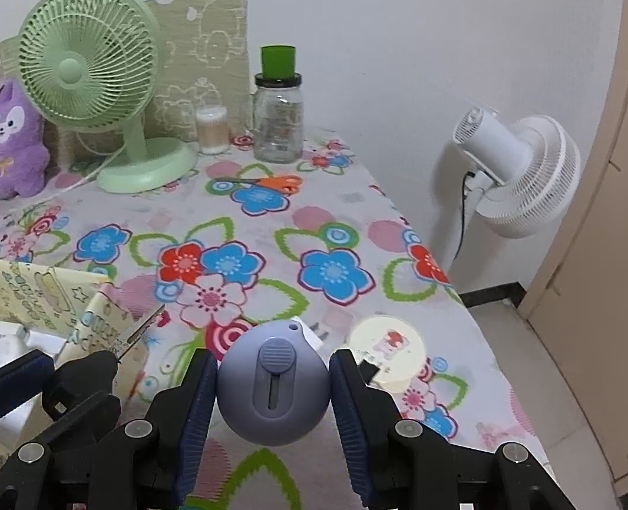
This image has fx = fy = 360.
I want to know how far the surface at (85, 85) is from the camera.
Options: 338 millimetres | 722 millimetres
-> 338 millimetres
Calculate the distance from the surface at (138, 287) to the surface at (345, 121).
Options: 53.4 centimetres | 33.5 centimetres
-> 53.4 centimetres
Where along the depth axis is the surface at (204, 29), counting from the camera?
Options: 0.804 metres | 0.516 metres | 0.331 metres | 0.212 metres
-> 0.516 metres
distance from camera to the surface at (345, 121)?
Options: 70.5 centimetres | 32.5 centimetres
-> 70.5 centimetres
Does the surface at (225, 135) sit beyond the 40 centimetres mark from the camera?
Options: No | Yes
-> Yes
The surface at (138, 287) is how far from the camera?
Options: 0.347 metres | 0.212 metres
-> 0.347 metres
